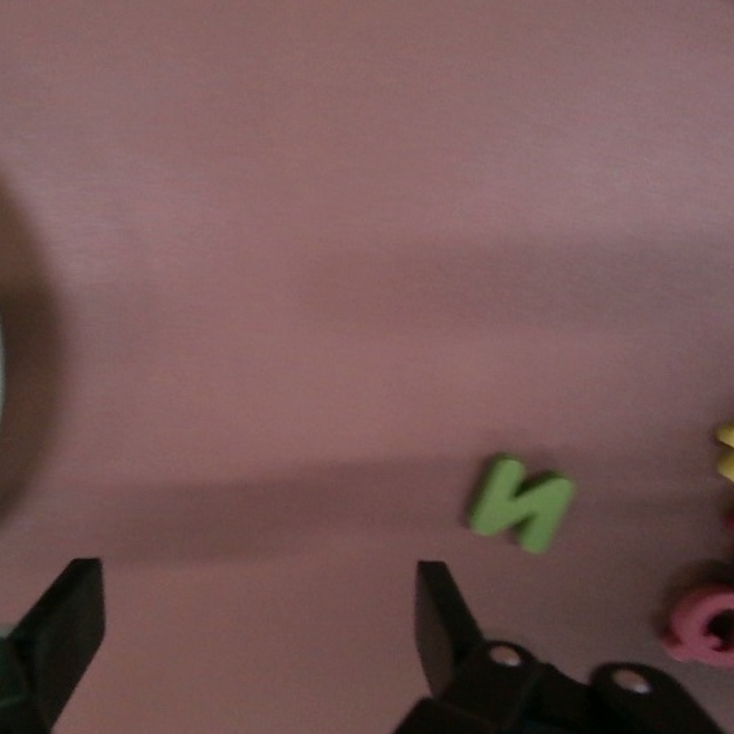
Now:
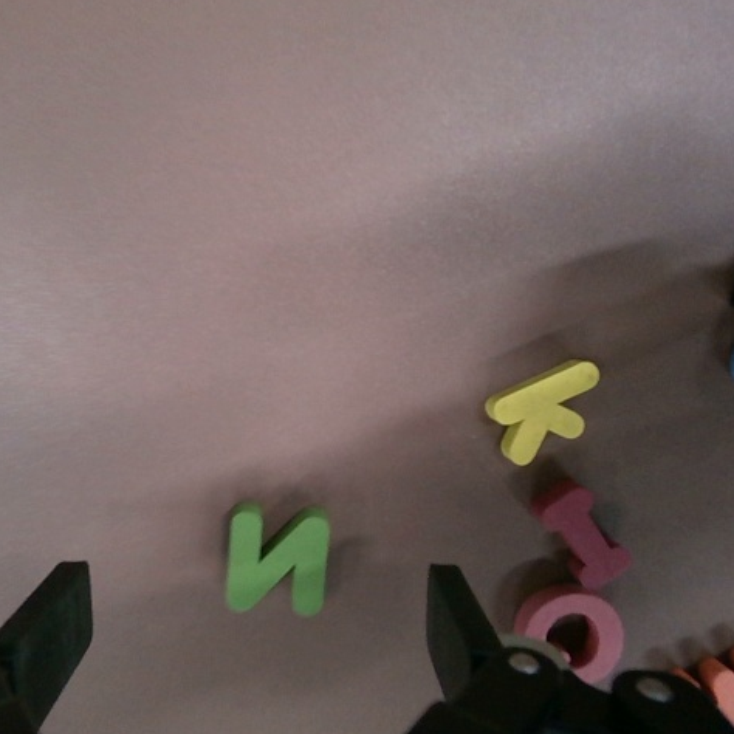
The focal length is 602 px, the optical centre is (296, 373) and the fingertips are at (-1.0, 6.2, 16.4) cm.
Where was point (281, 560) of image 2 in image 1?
[527, 504]
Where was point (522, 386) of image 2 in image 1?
out of view
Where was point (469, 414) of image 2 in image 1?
[703, 432]
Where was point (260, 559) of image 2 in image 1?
[512, 499]
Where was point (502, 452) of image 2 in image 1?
[718, 470]
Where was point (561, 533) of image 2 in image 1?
out of view
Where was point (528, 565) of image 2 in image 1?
[705, 563]
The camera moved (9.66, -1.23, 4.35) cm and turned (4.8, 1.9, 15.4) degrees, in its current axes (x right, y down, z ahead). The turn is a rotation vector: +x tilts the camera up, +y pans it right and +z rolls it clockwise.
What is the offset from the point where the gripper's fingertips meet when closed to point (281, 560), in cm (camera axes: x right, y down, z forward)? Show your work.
Match in image 1: (527, 504)
Lens distortion: small
Corrected for the turn = (527, 504) rotated by (-4.8, -1.9, -15.4) degrees = (542, 491)
Parallax in x = 542 - 281 = 261 px
Pixels from centre = 542 - 296 = 246 px
Depth = (focal length * move right - pixels from centre * move ahead) / parallax = (602 * 9.66 - 246 * 4.35) / 261 = (5815.32 - 1070.1) / 261 = 4745.22 / 261 = 18.2 cm
Right of the camera = (x - centre x) * depth / focal length = (281 - 296) * 18.2 / 602 = -0.5 cm
Down from the camera = (y - centre y) * depth / focal length = (560 - 373) * 18.2 / 602 = 5.7 cm
From the fingertips = (right, down, depth) - fingertips = (-0.5, 5.7, 18.2) - (-1.0, 6.2, 16.4) = (0.5, -0.5, 1.8) cm
Would closing now pinch that exact spot? no
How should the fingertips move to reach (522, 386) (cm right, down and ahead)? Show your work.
Match in image 1: out of view, so can't triangulate
Estimated depth ≈ 17.9 cm
Right of the camera = (x - centre x) * depth / focal length = (522 - 296) * 17.9 / 602 = 6.7 cm
Down from the camera = (y - centre y) * depth / focal length = (386 - 373) * 17.9 / 602 = 0.4 cm
From the fingertips = (right, down, depth) - fingertips = (6.7, 0.4, 17.9) - (-1.0, 6.2, 16.4) = (7.7, -5.8, 1.5) cm
Would closing now pinch that exact spot? no
